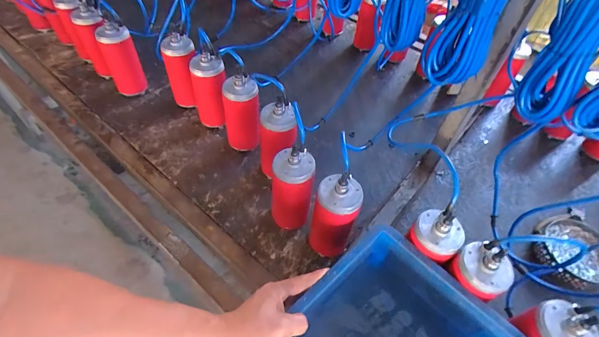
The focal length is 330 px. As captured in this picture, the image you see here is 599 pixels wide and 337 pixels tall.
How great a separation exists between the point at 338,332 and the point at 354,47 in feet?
2.822

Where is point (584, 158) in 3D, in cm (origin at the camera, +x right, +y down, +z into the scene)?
(73.0, -2.6, 85.0)

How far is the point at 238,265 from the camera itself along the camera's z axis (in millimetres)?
621

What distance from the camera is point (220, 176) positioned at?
2.448 feet

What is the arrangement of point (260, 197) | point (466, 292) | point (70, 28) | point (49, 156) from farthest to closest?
point (49, 156)
point (70, 28)
point (260, 197)
point (466, 292)

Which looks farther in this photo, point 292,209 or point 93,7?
point 93,7

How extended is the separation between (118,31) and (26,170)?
1.214m

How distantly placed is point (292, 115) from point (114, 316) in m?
0.437

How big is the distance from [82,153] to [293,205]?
50.1 cm

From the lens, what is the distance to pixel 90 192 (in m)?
1.524

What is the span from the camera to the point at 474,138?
0.882m

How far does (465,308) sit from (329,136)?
1.593 ft

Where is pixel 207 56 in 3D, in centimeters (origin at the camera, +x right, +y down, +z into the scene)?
(-20.1, -24.4, 72.1)

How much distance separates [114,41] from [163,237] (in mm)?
476

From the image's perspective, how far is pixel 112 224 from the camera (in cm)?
144.6

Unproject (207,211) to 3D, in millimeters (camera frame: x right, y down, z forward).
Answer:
(-192, 89, 689)

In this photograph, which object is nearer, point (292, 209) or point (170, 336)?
point (170, 336)

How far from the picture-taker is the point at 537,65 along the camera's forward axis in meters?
0.418

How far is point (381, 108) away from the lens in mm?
960

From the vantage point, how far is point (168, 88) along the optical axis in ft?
3.063

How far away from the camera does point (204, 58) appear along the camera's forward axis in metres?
0.720

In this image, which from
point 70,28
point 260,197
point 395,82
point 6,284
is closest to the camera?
point 6,284

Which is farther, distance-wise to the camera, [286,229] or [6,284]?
[286,229]
